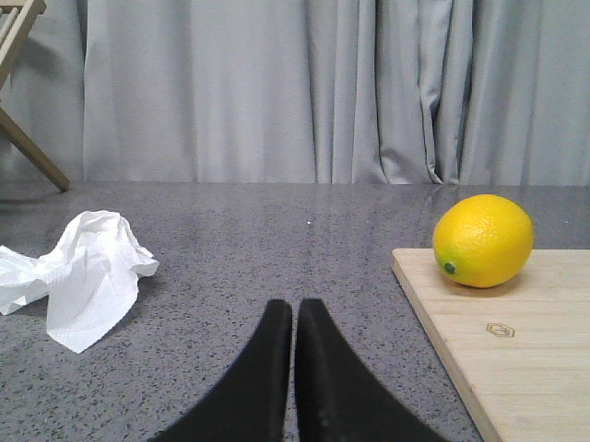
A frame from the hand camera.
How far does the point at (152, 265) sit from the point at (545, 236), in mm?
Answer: around 427mm
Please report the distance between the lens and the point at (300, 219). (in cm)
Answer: around 56.5cm
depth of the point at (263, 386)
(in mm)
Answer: around 75mm
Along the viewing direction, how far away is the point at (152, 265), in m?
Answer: around 0.375m
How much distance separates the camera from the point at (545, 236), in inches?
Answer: around 20.5in
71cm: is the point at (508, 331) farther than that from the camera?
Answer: no
